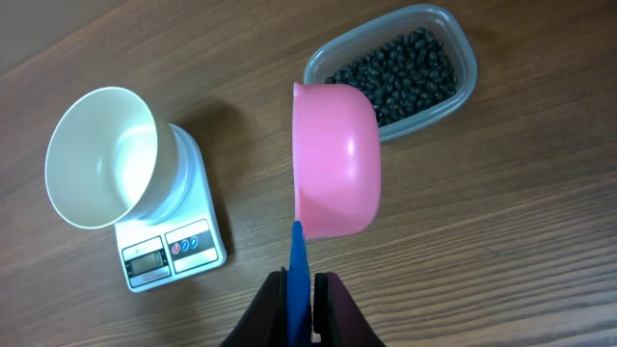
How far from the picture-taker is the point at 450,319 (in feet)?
1.059

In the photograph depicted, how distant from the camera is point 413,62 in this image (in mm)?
321

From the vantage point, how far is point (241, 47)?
1.477ft

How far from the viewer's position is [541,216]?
31.4 centimetres

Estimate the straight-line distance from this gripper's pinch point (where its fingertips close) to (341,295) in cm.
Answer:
2.2

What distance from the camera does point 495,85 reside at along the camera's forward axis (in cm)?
34.6

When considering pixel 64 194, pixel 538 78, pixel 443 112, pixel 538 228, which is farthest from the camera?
pixel 64 194

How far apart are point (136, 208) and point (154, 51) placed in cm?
28.7

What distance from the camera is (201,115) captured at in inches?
17.75

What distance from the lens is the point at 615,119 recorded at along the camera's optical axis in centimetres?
30.9

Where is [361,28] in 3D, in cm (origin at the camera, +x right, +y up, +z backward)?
(5.8, 15.0, -32.4)

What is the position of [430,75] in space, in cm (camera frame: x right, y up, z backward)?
(12.7, 9.9, -31.5)

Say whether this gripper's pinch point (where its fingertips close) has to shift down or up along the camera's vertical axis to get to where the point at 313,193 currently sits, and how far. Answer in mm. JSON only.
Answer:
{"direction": "up", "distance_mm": 27}

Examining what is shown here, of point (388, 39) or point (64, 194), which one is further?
point (64, 194)

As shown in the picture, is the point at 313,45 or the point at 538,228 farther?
the point at 313,45

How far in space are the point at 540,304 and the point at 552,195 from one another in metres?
0.109

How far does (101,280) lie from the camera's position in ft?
1.496

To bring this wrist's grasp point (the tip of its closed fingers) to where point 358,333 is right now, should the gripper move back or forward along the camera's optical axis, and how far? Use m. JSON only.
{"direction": "back", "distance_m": 0.035}

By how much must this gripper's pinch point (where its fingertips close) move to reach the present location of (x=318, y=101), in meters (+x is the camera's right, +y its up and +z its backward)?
(0.005, 0.061, -0.022)

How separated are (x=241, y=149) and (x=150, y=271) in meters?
0.201

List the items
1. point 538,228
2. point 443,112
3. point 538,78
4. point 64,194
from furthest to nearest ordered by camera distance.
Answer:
point 64,194 → point 538,78 → point 538,228 → point 443,112

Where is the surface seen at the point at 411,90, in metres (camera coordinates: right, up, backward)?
(0.107, 0.084, -0.315)

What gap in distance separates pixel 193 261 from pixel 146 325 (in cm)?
12.3

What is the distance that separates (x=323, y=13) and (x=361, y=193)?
37.8cm

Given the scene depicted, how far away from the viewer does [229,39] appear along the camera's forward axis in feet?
1.503

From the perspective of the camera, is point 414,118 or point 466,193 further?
point 466,193

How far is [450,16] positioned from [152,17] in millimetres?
456
